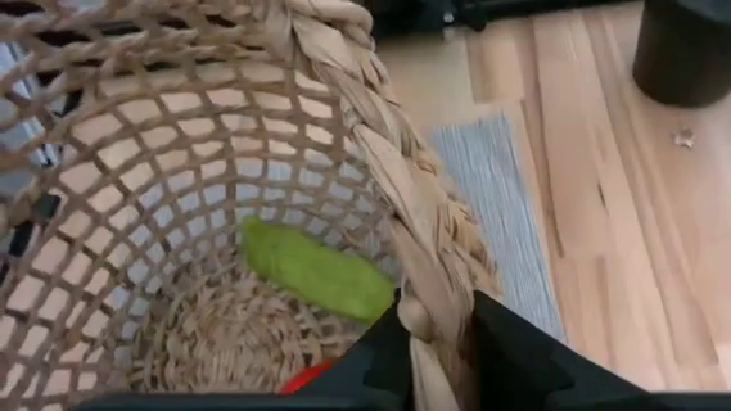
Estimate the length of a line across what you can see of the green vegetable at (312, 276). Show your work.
True span: about 3.7 cm
Edge pixels: (302, 300), (325, 247)
Apparent span = sqrt((325 - 302)^2 + (300 - 247)^2) = 58 px
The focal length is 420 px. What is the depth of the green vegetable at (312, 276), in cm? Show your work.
Distance from the camera = focal length * true span / apparent span = 420 * 3.7 / 58 = 26.8 cm
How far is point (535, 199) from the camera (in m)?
0.338
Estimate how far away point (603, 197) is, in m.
0.330
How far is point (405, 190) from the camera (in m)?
0.086
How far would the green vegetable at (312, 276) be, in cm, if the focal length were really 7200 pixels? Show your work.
Distance from the camera = focal length * true span / apparent span = 7200 * 3.7 / 58 = 459.3 cm
